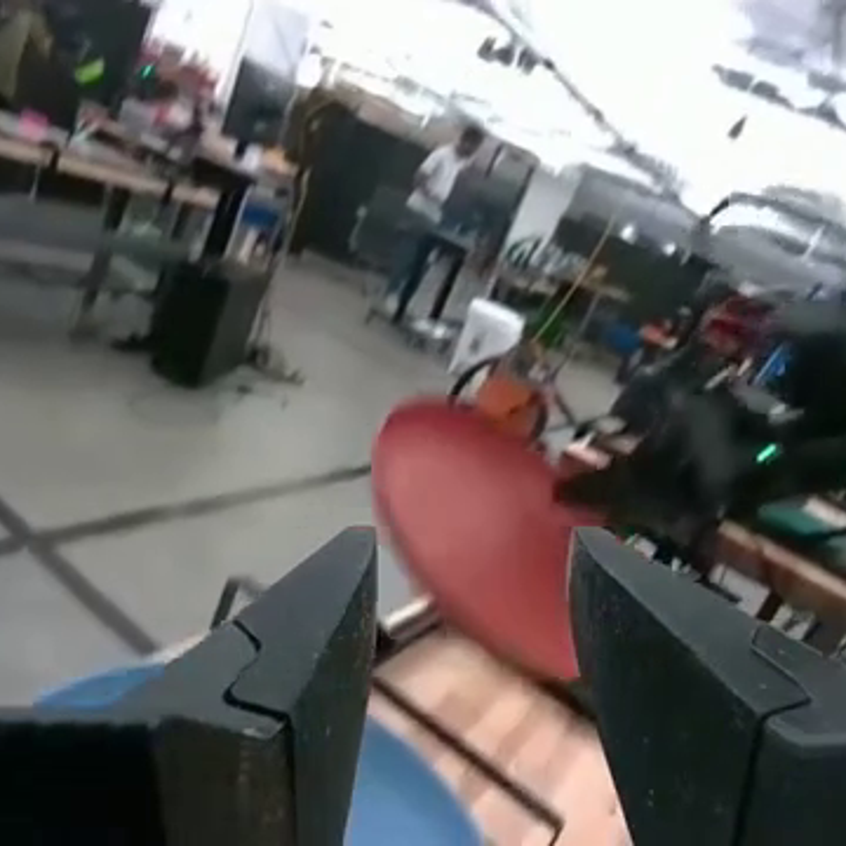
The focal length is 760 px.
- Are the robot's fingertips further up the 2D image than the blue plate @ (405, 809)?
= yes
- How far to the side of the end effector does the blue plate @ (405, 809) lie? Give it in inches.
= 0.6 to the left
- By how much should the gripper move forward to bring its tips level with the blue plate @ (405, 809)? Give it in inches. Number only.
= 5.6
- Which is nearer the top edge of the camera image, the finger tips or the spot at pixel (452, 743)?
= the finger tips
